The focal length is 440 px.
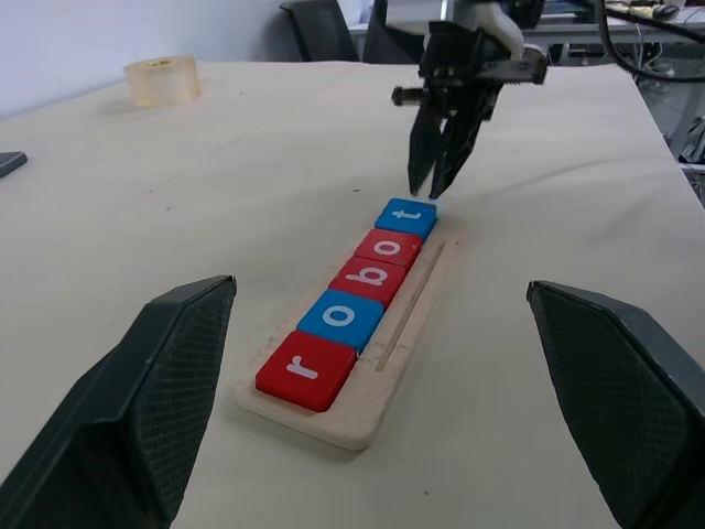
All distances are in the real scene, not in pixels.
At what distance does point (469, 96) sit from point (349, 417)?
209mm

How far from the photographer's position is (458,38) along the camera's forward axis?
24.4 centimetres

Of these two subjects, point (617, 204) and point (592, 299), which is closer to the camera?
point (592, 299)

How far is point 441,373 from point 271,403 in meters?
0.07

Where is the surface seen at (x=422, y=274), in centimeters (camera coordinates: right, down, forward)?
(3.8, 0.4, 23.7)

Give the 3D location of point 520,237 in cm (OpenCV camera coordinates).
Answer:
(10.6, -1.9, 27.4)

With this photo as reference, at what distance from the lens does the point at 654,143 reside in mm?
397

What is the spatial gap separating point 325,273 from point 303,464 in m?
0.12

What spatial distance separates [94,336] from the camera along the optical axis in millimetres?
217

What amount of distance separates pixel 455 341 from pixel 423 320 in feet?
0.06

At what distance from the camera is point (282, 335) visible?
201 millimetres

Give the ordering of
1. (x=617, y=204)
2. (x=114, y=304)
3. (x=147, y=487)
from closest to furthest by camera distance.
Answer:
1. (x=147, y=487)
2. (x=114, y=304)
3. (x=617, y=204)

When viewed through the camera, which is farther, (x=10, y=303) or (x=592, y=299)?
(x=10, y=303)

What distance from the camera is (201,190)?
357 millimetres

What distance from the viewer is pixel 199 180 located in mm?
375

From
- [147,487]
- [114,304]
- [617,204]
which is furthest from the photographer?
[617,204]

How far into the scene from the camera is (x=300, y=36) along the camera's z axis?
113.3cm

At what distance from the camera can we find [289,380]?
171 millimetres

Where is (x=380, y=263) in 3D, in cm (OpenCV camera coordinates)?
(1.5, -0.2, 23.2)

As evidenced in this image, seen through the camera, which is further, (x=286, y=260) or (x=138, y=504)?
(x=286, y=260)

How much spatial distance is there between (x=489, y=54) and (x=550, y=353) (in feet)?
0.71

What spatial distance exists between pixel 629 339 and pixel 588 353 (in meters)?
0.01

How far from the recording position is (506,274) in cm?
24.4
